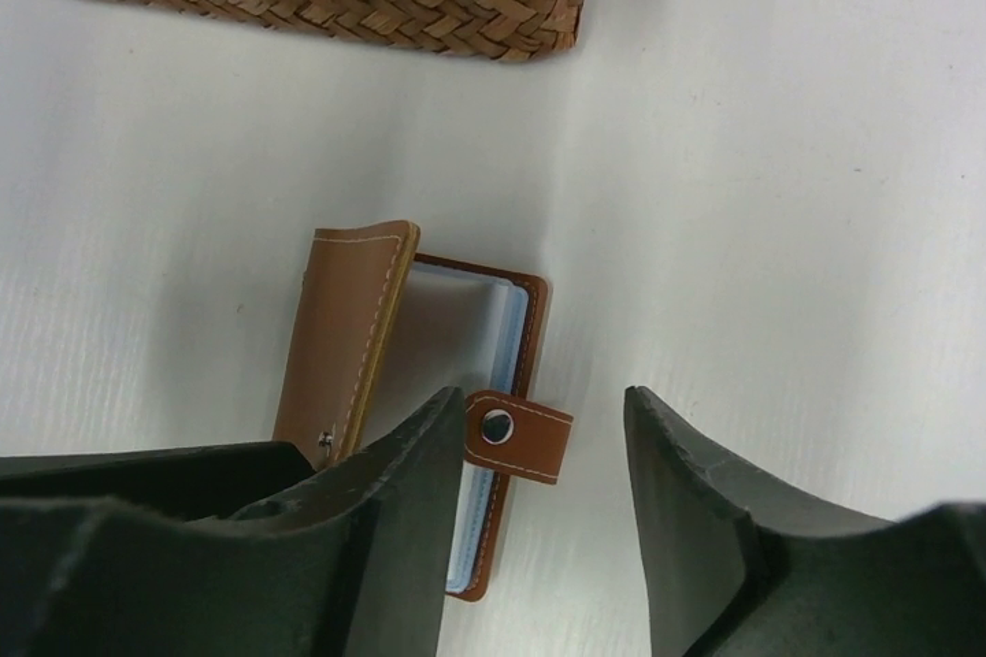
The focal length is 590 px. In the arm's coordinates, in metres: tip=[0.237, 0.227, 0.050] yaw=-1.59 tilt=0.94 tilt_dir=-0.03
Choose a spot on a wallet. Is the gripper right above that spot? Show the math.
Wallet: pixel (416, 322)
Where the gripper would land: (542, 389)
Offset right in the picture ≈ -0.037 m
Offset up in the picture ≈ 0.020 m
Picture right, in the arm's axes = (cos(yaw), sin(yaw)) = (cos(-1.59), sin(-1.59)) = (-0.019, -1.000)
Picture up, in the arm's axes = (-sin(yaw), cos(yaw)) = (1.000, -0.019)
Move = offset right · picture right + offset up · picture up = -0.037 · (-0.019, -1.000) + 0.020 · (1.000, -0.019) = (0.021, 0.037) m
Goal = tip + move = (0.237, 0.227) + (0.021, 0.037) = (0.258, 0.264) m
Length of the move = √(0.021² + 0.037²) = 0.043 m
Lined up (within 0.02 m)? 0.043 ≥ 0.02, so no
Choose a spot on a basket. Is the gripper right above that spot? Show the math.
Basket: pixel (510, 30)
Where the gripper would land: (542, 389)
Offset right in the picture ≈ -0.009 m
Offset up in the picture ≈ 0.104 m
Picture right, in the arm's axes = (cos(yaw), sin(yaw)) = (cos(-1.59), sin(-1.59)) = (-0.019, -1.000)
Picture up, in the arm's axes = (-sin(yaw), cos(yaw)) = (1.000, -0.019)
Move = offset right · picture right + offset up · picture up = -0.009 · (-0.019, -1.000) + 0.104 · (1.000, -0.019) = (0.104, 0.007) m
Goal = tip + move = (0.237, 0.227) + (0.104, 0.007) = (0.341, 0.234) m
Length of the move = √(0.104² + 0.007²) = 0.104 m
Lined up (within 0.02 m)? 0.104 ≥ 0.02, so no
